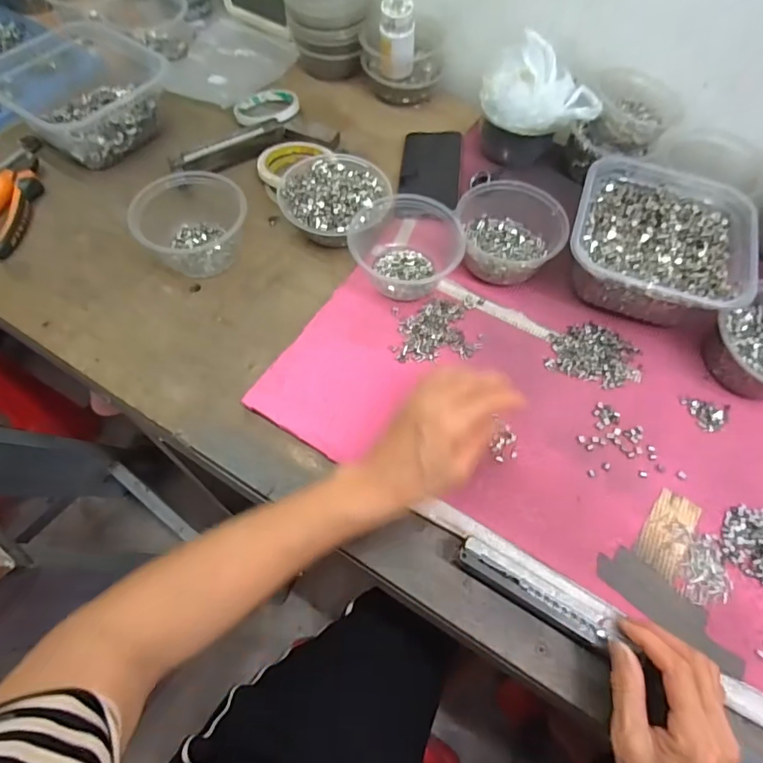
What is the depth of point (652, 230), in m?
0.482
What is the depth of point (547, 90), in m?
0.535
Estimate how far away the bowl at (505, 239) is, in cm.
52.4
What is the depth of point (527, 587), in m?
0.370
